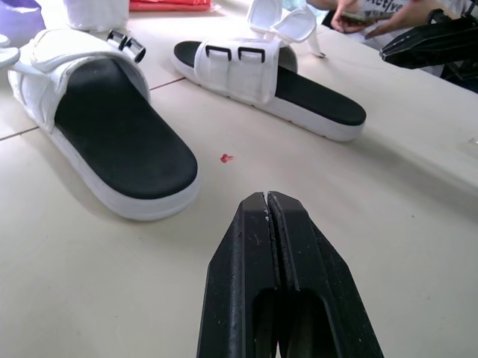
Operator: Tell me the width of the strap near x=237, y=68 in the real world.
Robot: Approximately 5.9 centimeters.
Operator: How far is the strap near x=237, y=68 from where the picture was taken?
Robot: Approximately 30.1 centimeters.
